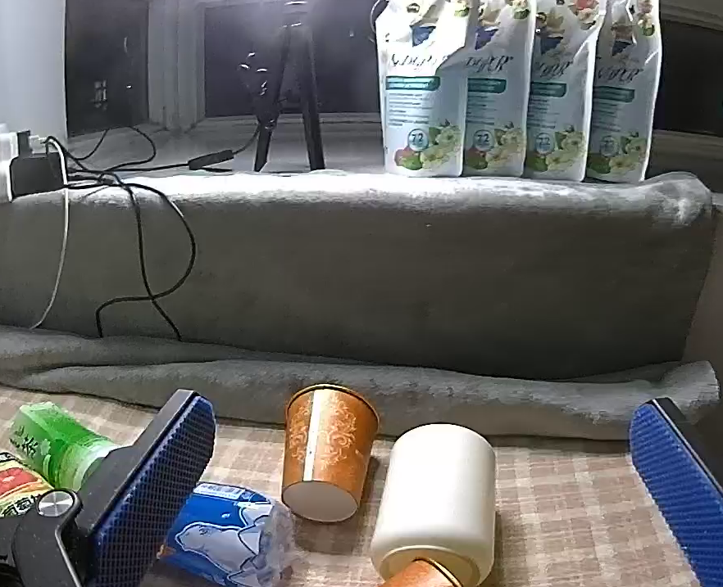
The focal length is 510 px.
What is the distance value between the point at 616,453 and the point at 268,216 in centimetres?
34.8

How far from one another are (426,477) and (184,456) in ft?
0.68

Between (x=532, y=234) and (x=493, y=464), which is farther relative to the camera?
(x=532, y=234)

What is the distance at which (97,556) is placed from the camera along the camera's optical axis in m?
0.07

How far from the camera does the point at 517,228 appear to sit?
1.262 ft

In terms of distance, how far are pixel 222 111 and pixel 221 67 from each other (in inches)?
4.42

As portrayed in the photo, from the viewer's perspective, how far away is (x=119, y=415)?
0.44 metres

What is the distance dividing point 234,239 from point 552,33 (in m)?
0.37

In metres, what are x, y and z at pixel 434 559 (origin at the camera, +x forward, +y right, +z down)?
(0.239, 0.035, 0.142)

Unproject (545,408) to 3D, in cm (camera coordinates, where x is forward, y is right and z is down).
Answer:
(37.3, 14.2, 9.2)

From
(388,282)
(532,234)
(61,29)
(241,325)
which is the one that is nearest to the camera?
(532,234)

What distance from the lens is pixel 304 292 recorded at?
431 millimetres

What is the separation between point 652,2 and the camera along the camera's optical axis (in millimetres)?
382

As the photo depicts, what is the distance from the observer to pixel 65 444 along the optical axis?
30.6cm

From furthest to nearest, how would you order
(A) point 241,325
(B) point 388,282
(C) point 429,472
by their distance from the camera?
(A) point 241,325 → (B) point 388,282 → (C) point 429,472

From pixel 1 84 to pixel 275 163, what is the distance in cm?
46.5

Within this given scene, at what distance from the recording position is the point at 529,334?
1.371 ft

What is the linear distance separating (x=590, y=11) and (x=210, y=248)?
1.420 ft

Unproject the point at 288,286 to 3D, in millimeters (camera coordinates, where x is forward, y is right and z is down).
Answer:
(431, -63, -6)

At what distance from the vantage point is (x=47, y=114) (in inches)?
26.72

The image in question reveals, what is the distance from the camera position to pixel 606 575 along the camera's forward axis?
258mm

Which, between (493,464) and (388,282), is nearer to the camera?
(493,464)
